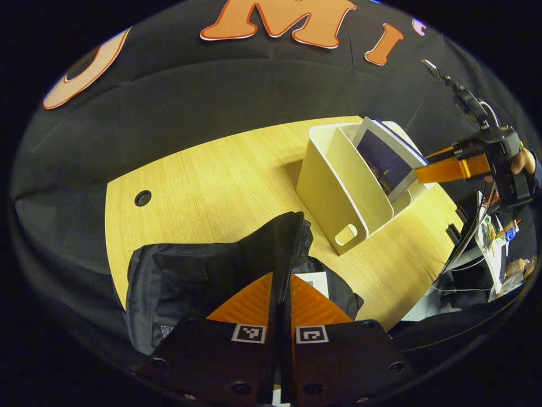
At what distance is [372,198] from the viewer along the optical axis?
0.33m

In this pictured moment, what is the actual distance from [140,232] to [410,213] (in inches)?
31.78

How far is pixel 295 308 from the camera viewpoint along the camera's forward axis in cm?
8.9

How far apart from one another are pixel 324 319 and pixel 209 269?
28.8 cm

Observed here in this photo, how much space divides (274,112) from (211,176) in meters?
0.33

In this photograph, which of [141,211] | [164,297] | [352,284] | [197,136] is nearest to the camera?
[164,297]

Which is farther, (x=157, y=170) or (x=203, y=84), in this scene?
(x=157, y=170)

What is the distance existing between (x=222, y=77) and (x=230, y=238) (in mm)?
458

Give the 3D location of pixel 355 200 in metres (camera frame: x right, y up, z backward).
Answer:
(0.196, 0.009, -0.388)

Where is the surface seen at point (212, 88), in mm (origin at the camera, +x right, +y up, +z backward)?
(-158, 342, -366)

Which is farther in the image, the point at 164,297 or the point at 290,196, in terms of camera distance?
the point at 290,196

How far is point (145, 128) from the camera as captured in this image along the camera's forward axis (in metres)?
0.37

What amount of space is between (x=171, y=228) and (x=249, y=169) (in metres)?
0.28

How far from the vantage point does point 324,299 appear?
3.78 inches

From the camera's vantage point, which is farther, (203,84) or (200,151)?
(200,151)

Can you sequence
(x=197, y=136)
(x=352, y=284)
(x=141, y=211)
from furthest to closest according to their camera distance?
(x=197, y=136) → (x=141, y=211) → (x=352, y=284)

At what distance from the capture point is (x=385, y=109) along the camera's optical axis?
718mm

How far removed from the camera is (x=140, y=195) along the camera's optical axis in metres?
0.44

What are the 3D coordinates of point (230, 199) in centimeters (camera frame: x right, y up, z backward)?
(-10.4, 1.1, -44.9)

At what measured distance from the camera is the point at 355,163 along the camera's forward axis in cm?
34.4

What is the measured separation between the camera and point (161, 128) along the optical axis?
1.335 ft

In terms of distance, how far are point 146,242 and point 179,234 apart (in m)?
0.10

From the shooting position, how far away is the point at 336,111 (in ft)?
2.10
